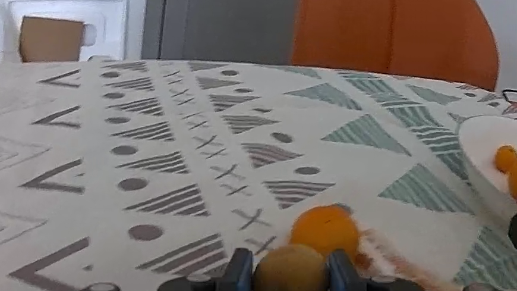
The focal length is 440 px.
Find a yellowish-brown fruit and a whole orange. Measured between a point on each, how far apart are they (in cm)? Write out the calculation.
Yellowish-brown fruit: pixel (289, 282), depth ~ 12.8 cm
Whole orange: pixel (325, 228), depth ~ 22.5 cm
Offset in the image plane ~ 1.8 cm
Depth offset = 22.5 - 12.8 = 9.7 cm
Straight-line distance = sqrt(offset in the image plane**2 + depth offset**2) = sqrt(1.8**2 + 9.7**2) = 9.9 cm
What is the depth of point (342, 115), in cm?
41.7
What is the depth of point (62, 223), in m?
0.218
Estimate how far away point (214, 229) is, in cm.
24.1
